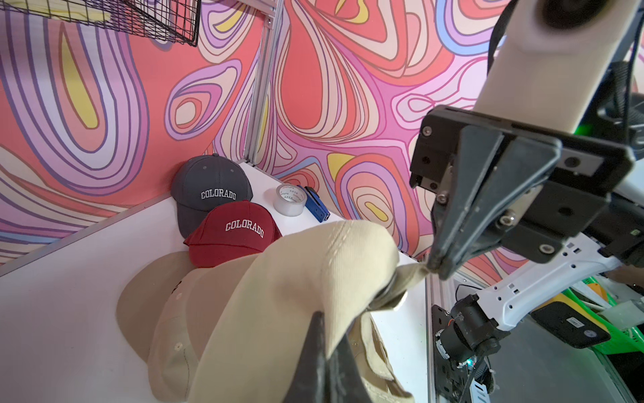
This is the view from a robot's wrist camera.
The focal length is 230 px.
From where the camera stands, is the red cap or the tape roll closer? Return JSON.
=> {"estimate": "red cap"}
How wide is the tape roll where the fingers would close on it, in centimeters? Return JSON.
=> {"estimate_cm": 8.8}
Can you estimate how far the red cap seen at column 238, row 228 is from the tape roll seen at column 289, row 202, in centimeters? Return JSON.
=> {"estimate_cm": 22.4}
